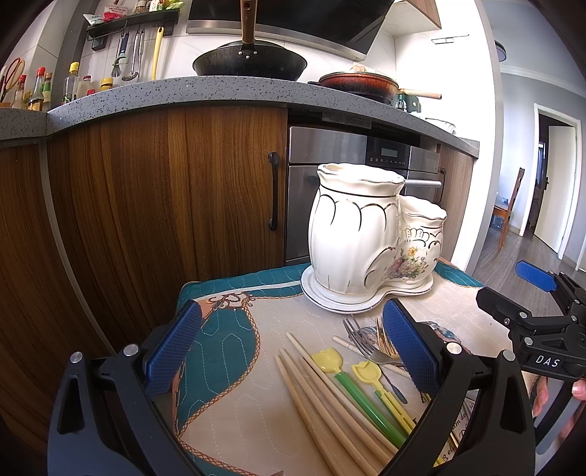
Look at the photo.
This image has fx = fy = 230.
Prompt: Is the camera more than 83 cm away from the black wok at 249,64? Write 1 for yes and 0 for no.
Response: 0

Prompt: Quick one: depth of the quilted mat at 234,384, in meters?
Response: 0.152

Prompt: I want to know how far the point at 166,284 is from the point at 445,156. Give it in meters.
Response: 0.964

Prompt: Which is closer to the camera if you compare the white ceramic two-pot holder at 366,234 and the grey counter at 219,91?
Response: white ceramic two-pot holder

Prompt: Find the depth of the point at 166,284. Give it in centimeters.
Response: 39.3

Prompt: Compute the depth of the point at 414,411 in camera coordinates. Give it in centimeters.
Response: 12.3

